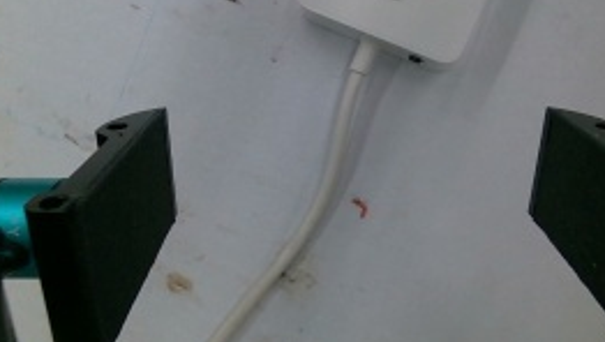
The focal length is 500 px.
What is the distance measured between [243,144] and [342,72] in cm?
6.8

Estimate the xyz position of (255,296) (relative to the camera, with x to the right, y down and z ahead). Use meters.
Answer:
(-0.026, 0.069, 0.283)

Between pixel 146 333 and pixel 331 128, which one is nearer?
pixel 331 128

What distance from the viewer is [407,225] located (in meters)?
0.27

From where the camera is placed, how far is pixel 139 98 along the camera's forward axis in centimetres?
28.8

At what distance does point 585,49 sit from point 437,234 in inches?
4.83

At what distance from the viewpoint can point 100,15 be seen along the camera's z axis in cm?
28.8

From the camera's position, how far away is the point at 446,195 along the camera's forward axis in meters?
0.27

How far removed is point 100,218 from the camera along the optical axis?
7.9 cm

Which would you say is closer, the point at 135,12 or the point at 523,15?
the point at 523,15

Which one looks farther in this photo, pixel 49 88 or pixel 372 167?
pixel 49 88

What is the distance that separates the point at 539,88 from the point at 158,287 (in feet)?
0.78

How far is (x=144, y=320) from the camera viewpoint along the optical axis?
0.30m

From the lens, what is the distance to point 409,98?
266mm

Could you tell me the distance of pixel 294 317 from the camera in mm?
284

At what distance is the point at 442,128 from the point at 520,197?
0.178 ft

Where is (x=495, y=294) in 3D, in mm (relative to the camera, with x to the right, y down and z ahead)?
(102, 65, 268)
